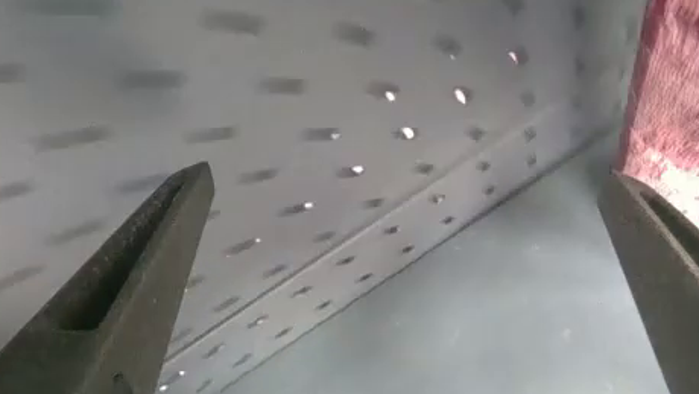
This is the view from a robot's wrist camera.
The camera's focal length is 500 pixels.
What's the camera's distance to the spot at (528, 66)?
18.5 cm.
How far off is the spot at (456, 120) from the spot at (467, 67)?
My estimate is 2.5 cm.
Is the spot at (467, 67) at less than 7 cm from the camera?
no
